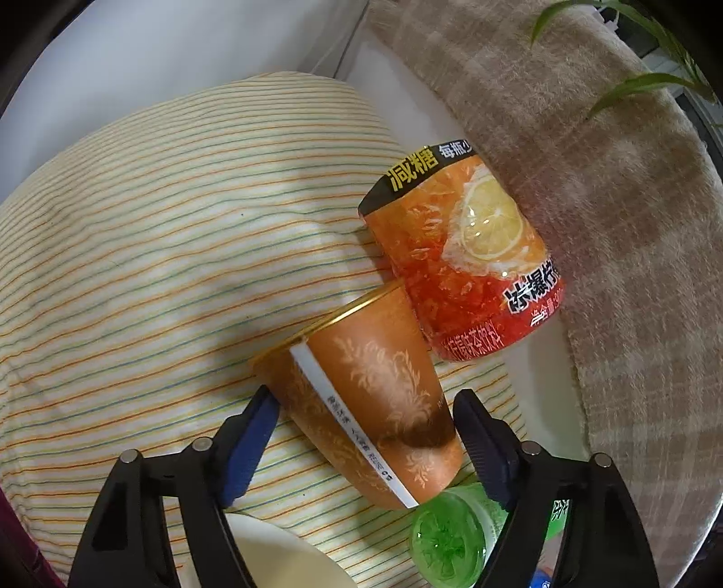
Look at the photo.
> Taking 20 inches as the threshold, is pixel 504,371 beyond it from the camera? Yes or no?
no
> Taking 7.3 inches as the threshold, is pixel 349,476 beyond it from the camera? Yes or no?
no
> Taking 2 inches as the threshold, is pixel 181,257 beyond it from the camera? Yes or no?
yes
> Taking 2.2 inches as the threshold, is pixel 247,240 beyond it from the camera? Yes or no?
yes
